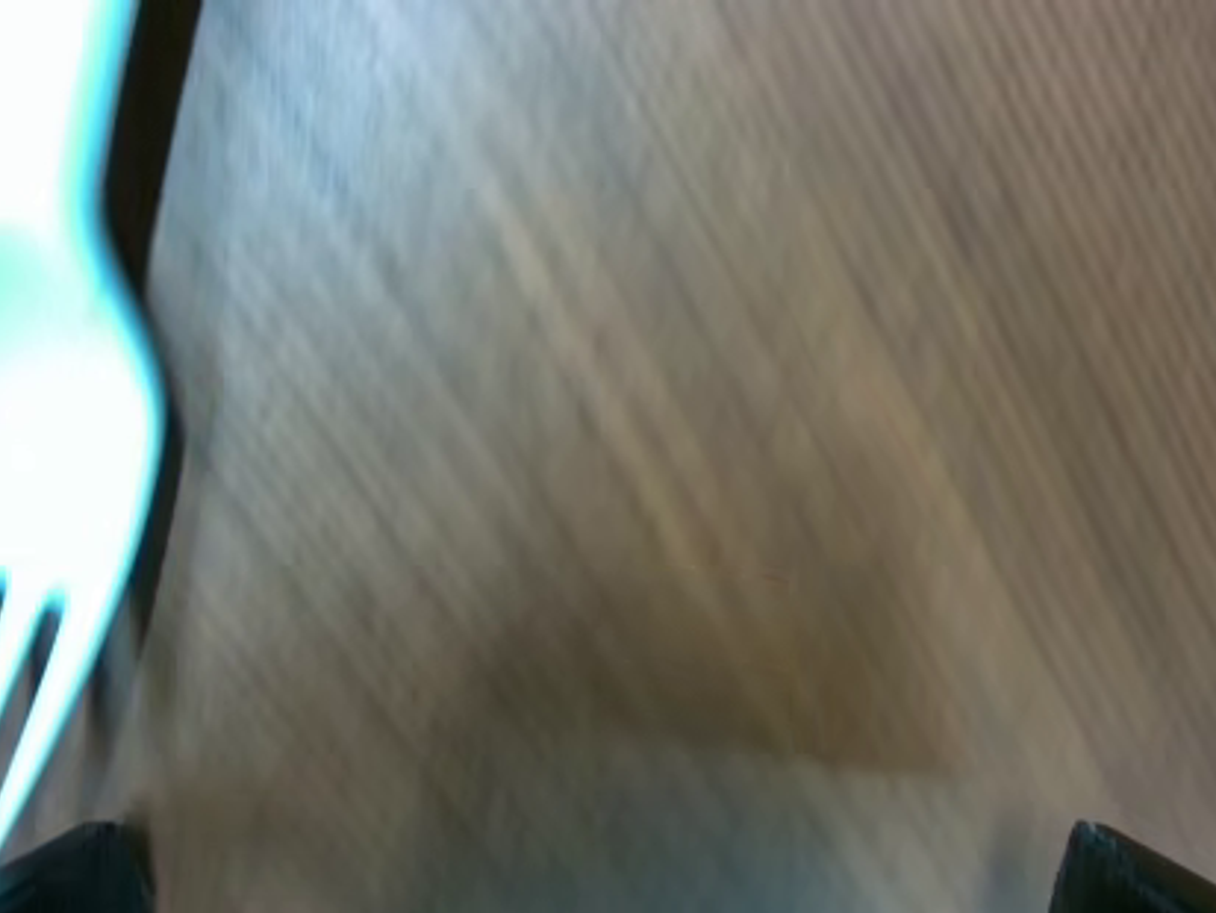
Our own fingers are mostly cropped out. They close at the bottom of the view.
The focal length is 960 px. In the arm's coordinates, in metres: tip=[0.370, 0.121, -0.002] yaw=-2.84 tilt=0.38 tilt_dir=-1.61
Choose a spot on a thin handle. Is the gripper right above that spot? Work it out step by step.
Thin handle: pixel (48, 45)
Where the gripper would land: (580, 828)
Gap right in the image ≈ -0.052 m
Gap up in the image ≈ 0.079 m
Image right, in the arm's axes = (cos(yaw), sin(yaw)) = (cos(-2.84), sin(-2.84)) = (-0.955, -0.297)
Image up, in the arm's axes = (-sin(yaw), cos(yaw)) = (0.297, -0.955)
Move = gap right * image right + gap up * image up = -0.052 * (-0.955, -0.297) + 0.079 * (0.297, -0.955) = (0.073, -0.060) m
Target = tip + move = (0.370, 0.121) + (0.073, -0.060) = (0.443, 0.061) m
Length of the move = sqrt(0.073^2 + (-0.060)^2) = 0.094 m
Lined up (within 0.02 m)? 0.094 >= 0.02, so no
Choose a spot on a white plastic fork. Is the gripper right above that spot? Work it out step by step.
White plastic fork: pixel (16, 443)
Where the gripper would land: (580, 828)
Gap right in the image ≈ -0.057 m
Gap up in the image ≈ 0.042 m
Image right, in the arm's axes = (cos(yaw), sin(yaw)) = (cos(-2.84), sin(-2.84)) = (-0.955, -0.297)
Image up, in the arm's axes = (-sin(yaw), cos(yaw)) = (0.297, -0.955)
Move = gap right * image right + gap up * image up = -0.057 * (-0.955, -0.297) + 0.042 * (0.297, -0.955) = (0.067, -0.023) m
Target = tip + move = (0.370, 0.121) + (0.067, -0.023) = (0.437, 0.098) m
Length of the move = sqrt(0.067^2 + (-0.023)^2) = 0.071 m
Lined up (within 0.02 m)? 0.071 >= 0.02, so no
